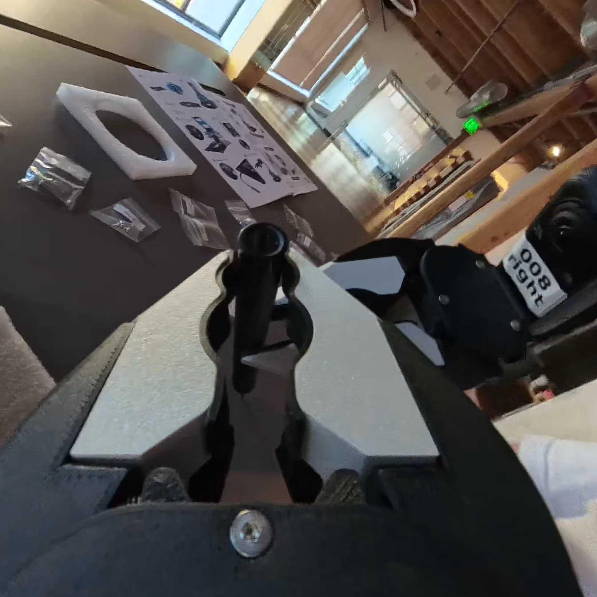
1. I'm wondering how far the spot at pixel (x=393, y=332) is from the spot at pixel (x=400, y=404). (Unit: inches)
approx. 0.9 in
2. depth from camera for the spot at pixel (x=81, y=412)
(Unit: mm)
approx. 68 mm
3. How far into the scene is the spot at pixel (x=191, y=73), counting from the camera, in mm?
approx. 706 mm
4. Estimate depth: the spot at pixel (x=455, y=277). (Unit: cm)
approx. 21.8 cm
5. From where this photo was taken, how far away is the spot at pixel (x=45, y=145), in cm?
approx. 27.4 cm
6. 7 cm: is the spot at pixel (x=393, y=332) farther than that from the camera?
yes
